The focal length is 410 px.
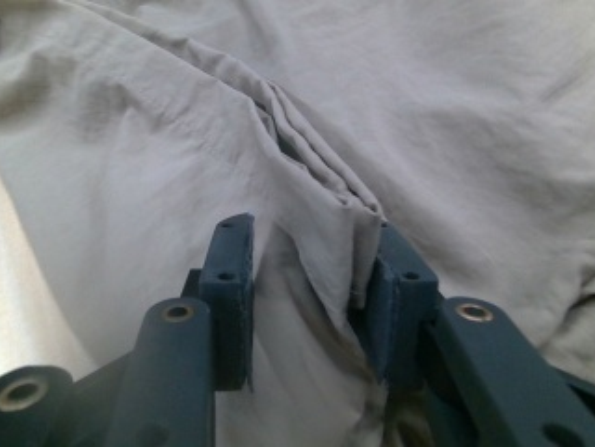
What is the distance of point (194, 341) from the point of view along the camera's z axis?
0.195 ft

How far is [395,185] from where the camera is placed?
119mm

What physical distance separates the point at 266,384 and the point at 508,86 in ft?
0.388

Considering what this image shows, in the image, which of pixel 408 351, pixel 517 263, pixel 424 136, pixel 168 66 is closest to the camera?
pixel 408 351

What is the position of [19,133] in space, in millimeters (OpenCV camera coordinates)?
(-135, -44, 185)

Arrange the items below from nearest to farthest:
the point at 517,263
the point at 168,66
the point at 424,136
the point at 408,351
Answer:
the point at 408,351
the point at 517,263
the point at 424,136
the point at 168,66

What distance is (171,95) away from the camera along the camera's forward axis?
165 millimetres

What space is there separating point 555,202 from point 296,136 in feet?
0.237

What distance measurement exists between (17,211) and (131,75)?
78 mm

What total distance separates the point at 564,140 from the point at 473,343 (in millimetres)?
76

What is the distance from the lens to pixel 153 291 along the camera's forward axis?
0.121m

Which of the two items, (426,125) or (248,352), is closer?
(248,352)

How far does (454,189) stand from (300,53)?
98 millimetres

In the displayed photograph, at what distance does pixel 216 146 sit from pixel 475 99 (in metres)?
0.089

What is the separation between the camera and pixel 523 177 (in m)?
0.108

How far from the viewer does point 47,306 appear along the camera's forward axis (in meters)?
0.138

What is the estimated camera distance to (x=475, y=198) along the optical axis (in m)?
0.110

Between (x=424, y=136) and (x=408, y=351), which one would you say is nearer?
(x=408, y=351)

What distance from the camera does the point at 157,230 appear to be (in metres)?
0.138

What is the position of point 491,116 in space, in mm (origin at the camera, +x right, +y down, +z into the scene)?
(57, -32, 125)

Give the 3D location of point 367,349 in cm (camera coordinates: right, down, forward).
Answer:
(1.4, 2.6, 8.5)

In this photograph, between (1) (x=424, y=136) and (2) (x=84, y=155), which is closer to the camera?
(1) (x=424, y=136)

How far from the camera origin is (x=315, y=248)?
0.093 metres
